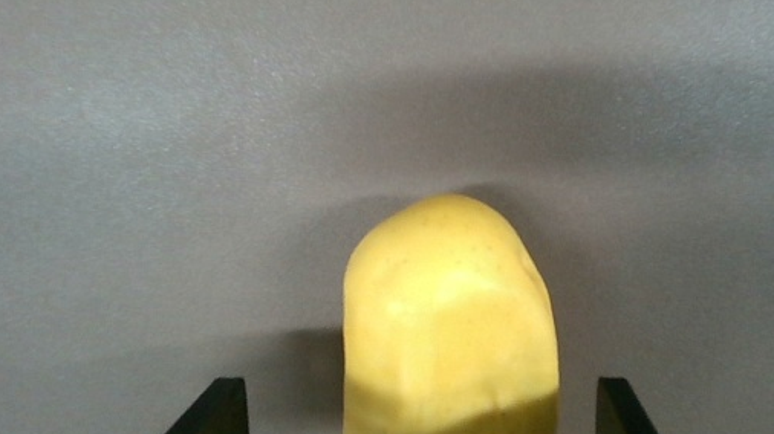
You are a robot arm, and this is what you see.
what move, relative to the hand itself, reaches the potato near <450, 362>
right: 1 cm, then up: 3 cm, then back: 4 cm
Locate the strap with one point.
not in this picture
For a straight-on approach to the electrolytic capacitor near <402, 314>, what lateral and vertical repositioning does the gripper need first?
not visible
